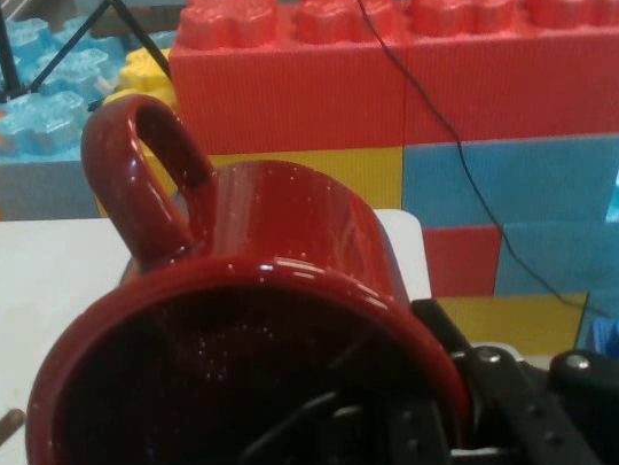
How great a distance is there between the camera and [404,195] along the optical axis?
3.265ft

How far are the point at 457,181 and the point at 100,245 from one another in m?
0.522

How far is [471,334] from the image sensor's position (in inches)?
46.55

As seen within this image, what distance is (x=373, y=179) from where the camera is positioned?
975 millimetres

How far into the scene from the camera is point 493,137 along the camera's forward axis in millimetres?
934

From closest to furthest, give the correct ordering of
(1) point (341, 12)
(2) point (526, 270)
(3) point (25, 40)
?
(1) point (341, 12)
(2) point (526, 270)
(3) point (25, 40)

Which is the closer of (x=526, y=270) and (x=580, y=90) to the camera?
(x=580, y=90)

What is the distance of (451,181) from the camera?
0.979 meters

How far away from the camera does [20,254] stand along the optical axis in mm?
662

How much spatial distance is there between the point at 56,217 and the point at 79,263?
0.393 meters

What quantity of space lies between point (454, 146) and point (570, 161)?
0.159 meters

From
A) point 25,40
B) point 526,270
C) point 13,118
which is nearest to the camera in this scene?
point 13,118

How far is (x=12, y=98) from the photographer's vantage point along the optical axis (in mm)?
1018

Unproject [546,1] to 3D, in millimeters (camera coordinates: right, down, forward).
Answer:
(288, -281, 855)

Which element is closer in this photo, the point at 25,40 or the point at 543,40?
the point at 543,40

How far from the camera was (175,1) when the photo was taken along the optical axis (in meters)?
1.310

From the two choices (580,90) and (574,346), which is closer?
(580,90)

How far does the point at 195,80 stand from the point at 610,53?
0.513 m

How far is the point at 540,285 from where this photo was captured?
1.105 metres

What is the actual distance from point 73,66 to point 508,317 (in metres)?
0.812

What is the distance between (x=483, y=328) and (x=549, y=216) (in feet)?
0.823

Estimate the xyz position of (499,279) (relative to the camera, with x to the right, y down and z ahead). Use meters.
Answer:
(0.297, 0.074, 1.099)

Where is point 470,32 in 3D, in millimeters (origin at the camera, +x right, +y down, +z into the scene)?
(200, -249, 870)
